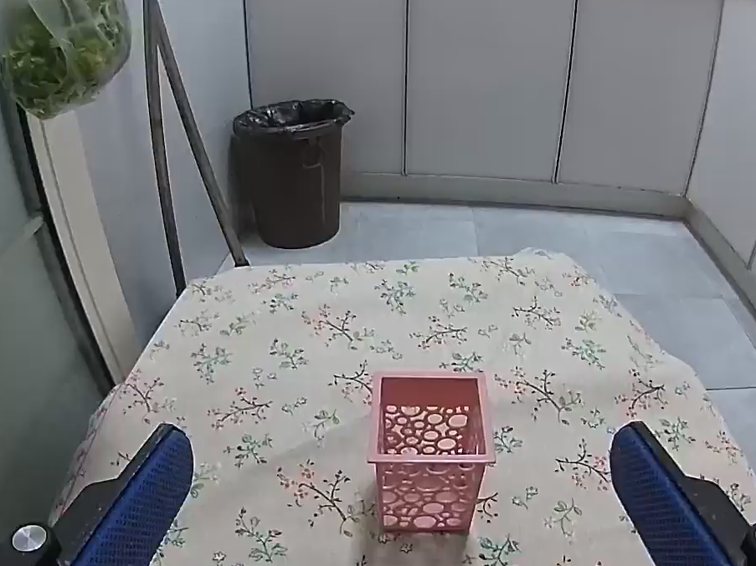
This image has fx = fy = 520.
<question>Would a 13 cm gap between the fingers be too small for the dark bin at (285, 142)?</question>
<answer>yes</answer>
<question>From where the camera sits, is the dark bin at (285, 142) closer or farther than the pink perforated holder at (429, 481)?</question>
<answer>farther</answer>
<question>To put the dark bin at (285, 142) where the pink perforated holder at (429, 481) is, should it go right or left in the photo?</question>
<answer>right</answer>
